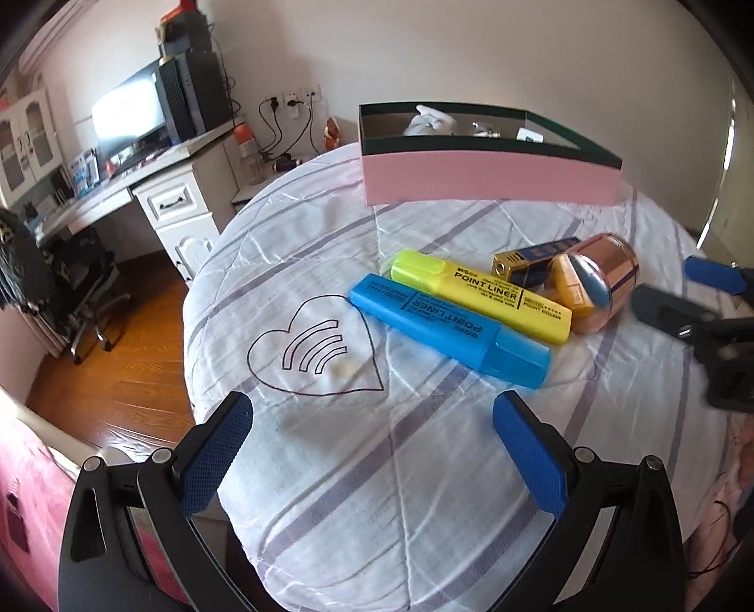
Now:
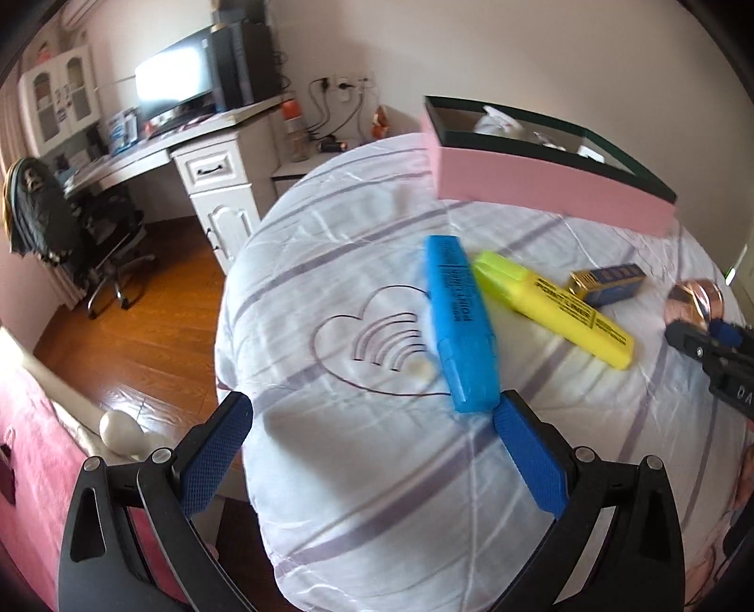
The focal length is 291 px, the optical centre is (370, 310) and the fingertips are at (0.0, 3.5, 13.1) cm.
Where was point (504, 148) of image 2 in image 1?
[432, 146]
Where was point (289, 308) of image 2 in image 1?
[229, 330]
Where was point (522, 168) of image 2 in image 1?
[451, 162]
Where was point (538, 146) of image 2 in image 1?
[468, 137]
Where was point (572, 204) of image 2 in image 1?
[508, 188]
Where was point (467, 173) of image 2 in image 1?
[394, 177]
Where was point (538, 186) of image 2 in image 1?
[467, 177]
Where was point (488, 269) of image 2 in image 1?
[406, 268]
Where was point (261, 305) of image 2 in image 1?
[206, 330]
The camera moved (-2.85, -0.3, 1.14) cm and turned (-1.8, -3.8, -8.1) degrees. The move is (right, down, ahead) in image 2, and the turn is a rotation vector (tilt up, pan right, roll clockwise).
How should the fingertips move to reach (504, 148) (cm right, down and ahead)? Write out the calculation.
In image 1: (432, 146)
Lens distortion: too large to triangulate
Depth ≈ 18.0 cm
Right of the camera ≈ 10.3 cm
Down from the camera ≈ -12.4 cm
From the fingertips = (right, down, depth) - fingertips = (10.3, -12.4, 18.0) - (0.0, 3.5, 13.1) = (10.3, -15.9, 4.9) cm
Between the fingers? no
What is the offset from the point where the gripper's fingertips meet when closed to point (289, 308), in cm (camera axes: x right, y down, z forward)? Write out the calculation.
In image 1: (229, 330)
Lens distortion: too large to triangulate
Depth ≈ 14.4 cm
Right of the camera = (x - centre x) * depth / focal length = (289 - 370) * 14.4 / 291 = -4.0 cm
Down from the camera = (y - centre y) * depth / focal length = (308 - 310) * 14.4 / 291 = -0.1 cm
From the fingertips = (right, down, depth) - fingertips = (-4.0, -0.1, 14.4) - (0.0, 3.5, 13.1) = (-4.0, -3.6, 1.3) cm
Between the fingers? no
